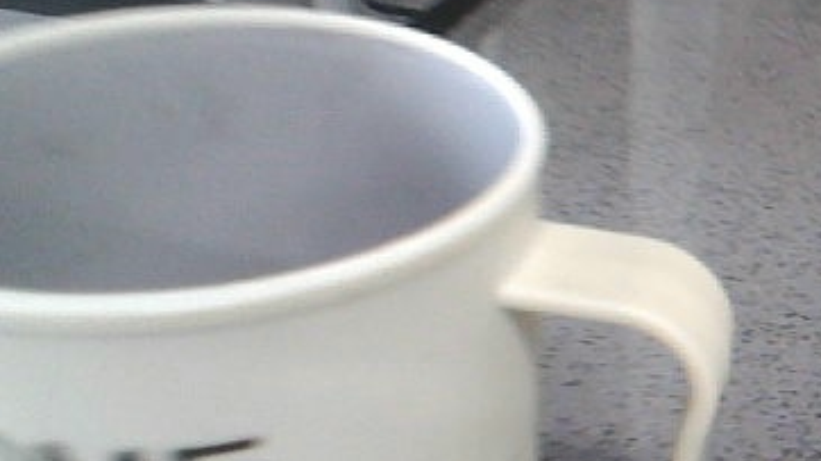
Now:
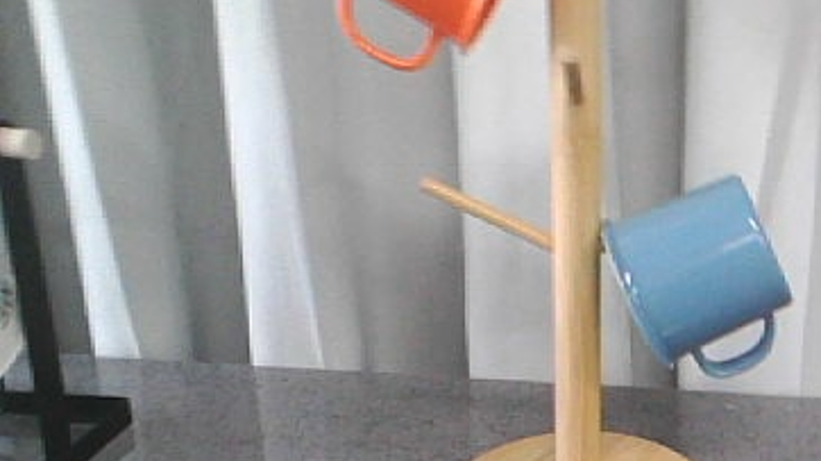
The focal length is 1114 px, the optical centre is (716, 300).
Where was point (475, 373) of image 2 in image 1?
out of view
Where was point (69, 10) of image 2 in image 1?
out of view
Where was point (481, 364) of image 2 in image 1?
out of view
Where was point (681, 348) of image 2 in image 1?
out of view
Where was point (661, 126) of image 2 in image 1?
out of view
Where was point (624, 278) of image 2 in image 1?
out of view
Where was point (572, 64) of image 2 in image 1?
out of view
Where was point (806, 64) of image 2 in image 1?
out of view
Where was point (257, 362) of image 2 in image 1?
out of view
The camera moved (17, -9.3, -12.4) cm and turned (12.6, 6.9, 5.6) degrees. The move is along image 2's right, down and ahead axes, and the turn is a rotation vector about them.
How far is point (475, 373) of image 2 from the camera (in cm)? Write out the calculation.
In image 1: out of view, so can't triangulate
Estimated depth ≈ 71.0 cm
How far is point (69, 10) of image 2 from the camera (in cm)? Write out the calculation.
In image 1: out of view, so can't triangulate
Estimated depth ≈ 61.9 cm
